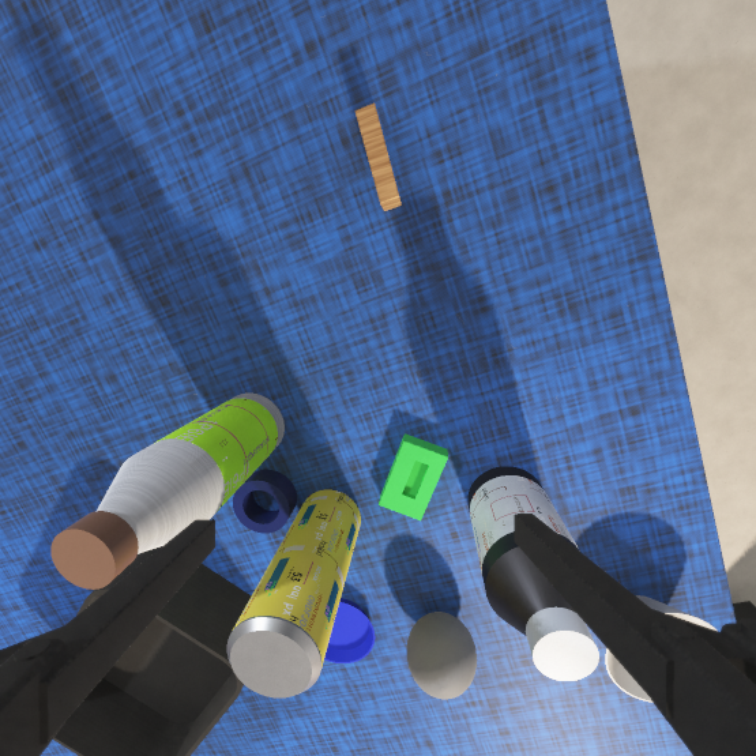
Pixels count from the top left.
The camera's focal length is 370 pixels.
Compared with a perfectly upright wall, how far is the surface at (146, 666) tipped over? 90°
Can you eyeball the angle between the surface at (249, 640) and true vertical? 89°
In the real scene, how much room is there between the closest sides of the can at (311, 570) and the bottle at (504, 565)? 3.6 in
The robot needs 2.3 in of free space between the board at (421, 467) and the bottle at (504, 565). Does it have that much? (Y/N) N
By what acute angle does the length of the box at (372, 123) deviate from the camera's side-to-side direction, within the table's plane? 73°
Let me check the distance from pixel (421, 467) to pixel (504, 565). 3.9 in
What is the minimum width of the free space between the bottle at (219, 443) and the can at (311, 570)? 2.0 in
